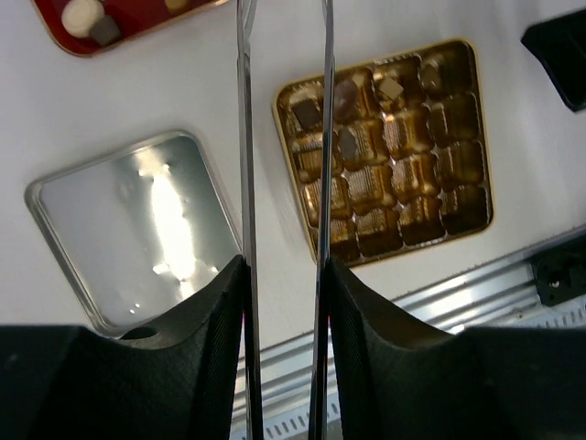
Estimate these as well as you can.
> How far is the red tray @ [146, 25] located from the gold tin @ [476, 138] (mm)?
321mm.
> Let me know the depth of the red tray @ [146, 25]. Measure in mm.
329mm.
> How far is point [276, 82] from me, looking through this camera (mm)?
351mm.
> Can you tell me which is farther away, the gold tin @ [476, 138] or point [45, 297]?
Point [45, 297].
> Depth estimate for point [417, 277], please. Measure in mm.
416mm.
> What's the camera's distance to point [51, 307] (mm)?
393mm.
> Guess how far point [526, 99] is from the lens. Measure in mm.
372mm.
